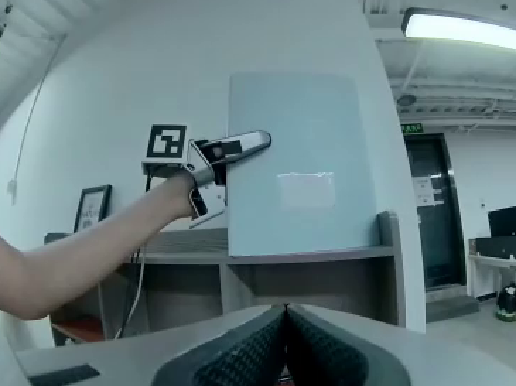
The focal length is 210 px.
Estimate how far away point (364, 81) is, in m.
0.465
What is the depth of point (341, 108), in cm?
36.0
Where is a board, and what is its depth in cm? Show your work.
Location: (297, 163)
Endpoints: (236, 163), (366, 163)
Size in pixels = 366 - 236 = 130 px
True size ≈ 21.6 cm
Depth = focal length × true size / size in pixels = 210 × 21.6 / 130 = 34.9 cm
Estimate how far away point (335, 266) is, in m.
0.411
